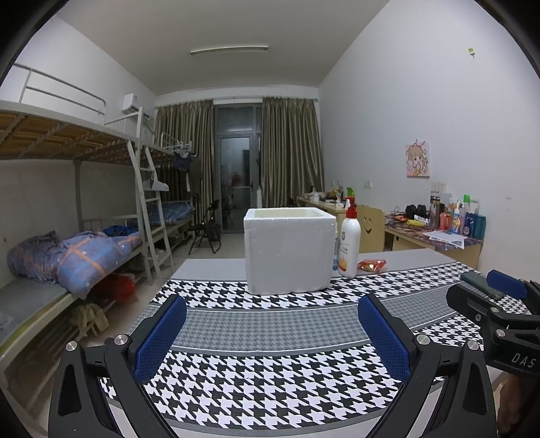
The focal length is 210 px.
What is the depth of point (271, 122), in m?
3.56
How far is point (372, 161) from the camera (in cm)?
211.4
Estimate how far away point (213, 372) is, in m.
0.21
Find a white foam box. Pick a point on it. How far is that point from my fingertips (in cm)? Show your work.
Where the fingertips would meet: pixel (271, 288), depth: about 13.1 cm
White foam box: pixel (289, 244), depth: about 39.1 cm
Forward = object depth - fingertip depth = 39.1 - 13.1 = 26.0 cm
Right of the fingertips: about 3.4 cm
Down from the fingertips: about -1.7 cm
Distance = sqrt(forward^2 + right^2 + down^2) = sqrt(26.0^2 + 3.4^2 + (-1.7)^2) = 26.3 cm
